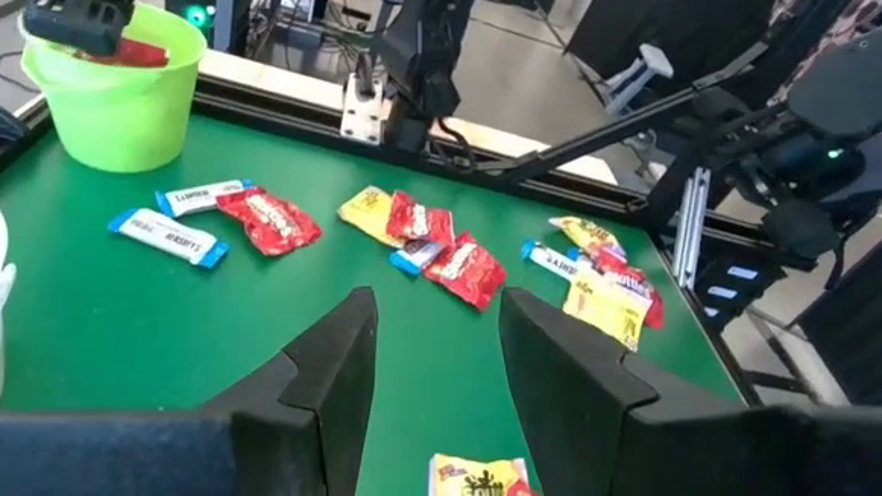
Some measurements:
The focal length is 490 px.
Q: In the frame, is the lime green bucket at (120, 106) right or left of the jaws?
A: Left
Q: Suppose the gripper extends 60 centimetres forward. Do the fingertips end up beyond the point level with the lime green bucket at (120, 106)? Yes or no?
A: Yes
